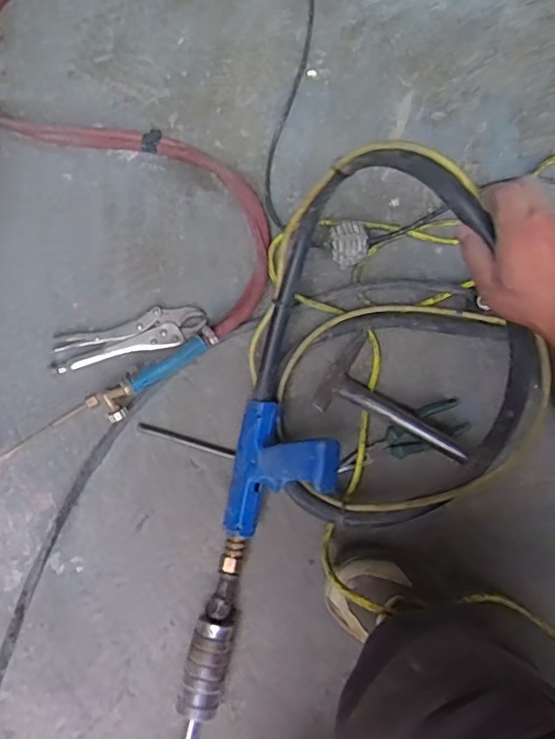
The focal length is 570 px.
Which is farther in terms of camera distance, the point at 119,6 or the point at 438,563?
the point at 119,6

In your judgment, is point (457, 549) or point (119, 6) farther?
point (119, 6)

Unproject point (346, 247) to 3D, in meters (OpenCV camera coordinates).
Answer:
(0.094, -0.167, 0.769)

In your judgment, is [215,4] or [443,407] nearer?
[443,407]

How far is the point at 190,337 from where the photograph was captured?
2.464 feet

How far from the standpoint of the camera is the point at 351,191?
82.6 centimetres

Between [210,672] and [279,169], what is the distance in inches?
26.06

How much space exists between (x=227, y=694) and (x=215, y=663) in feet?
0.21

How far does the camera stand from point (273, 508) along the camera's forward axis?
30.06 inches

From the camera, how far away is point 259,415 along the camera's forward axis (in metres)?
0.72

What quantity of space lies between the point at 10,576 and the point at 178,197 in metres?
0.55

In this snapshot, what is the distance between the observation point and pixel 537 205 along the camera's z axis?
0.45 meters

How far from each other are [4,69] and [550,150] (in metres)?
0.85

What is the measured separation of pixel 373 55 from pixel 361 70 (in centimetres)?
3.5

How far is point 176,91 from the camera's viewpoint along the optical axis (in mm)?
865

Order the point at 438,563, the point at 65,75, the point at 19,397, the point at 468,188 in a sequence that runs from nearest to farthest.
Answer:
the point at 468,188 → the point at 438,563 → the point at 19,397 → the point at 65,75

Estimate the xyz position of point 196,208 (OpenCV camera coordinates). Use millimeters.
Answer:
(-120, -238, 834)

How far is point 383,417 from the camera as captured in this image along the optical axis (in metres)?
0.74

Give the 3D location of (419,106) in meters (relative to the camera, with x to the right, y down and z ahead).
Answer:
(0.219, -0.406, 0.848)

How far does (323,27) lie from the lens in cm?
86.9

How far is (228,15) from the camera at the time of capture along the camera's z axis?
88.3 centimetres

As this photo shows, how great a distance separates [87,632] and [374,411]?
44.3cm

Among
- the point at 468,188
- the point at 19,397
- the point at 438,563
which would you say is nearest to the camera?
the point at 468,188
